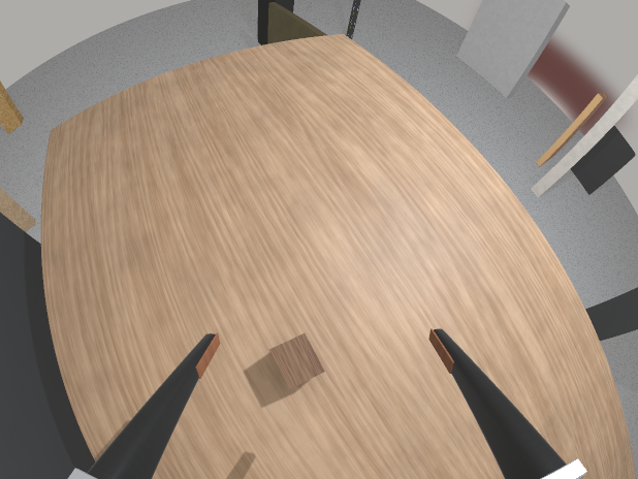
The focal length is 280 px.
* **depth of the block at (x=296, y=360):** 212mm
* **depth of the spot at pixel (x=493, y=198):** 365mm
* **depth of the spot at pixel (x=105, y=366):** 208mm
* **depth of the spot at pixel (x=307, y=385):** 234mm
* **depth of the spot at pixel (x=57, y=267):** 240mm
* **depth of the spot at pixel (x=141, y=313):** 240mm
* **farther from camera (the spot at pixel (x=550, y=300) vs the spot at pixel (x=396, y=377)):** The spot at pixel (x=550, y=300)
